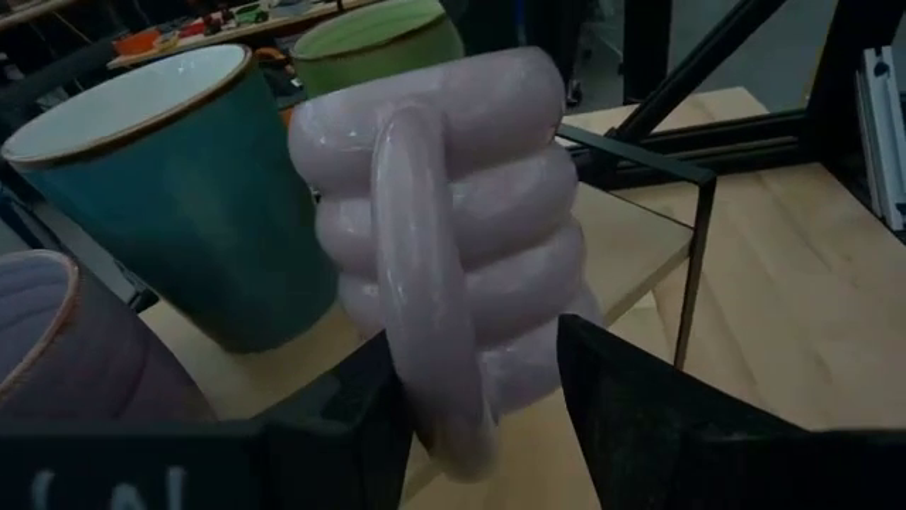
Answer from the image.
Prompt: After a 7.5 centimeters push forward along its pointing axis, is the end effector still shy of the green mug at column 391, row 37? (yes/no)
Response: yes

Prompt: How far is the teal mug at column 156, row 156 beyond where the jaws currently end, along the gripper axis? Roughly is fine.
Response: ~2 inches

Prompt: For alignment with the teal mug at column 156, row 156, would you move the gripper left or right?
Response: left

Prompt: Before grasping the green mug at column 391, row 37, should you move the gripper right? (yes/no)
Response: no

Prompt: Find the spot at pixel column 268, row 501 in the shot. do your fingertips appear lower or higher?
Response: higher

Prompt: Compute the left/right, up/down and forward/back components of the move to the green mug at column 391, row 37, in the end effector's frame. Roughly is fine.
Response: left by 2 inches / up by 3 inches / forward by 5 inches

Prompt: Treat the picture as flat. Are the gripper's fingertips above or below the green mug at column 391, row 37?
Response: below

